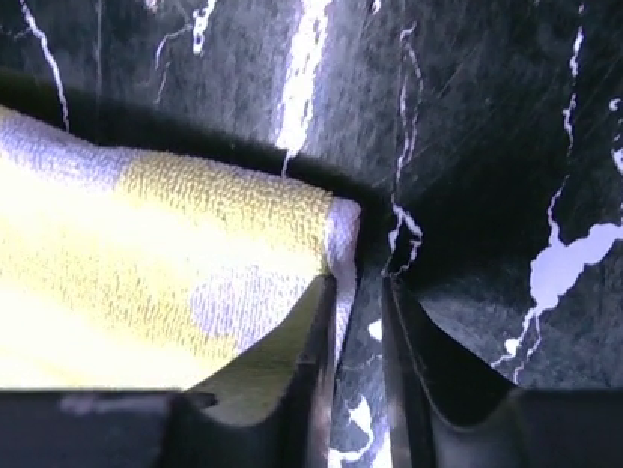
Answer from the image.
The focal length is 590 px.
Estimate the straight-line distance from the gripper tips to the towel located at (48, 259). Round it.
0.10 metres

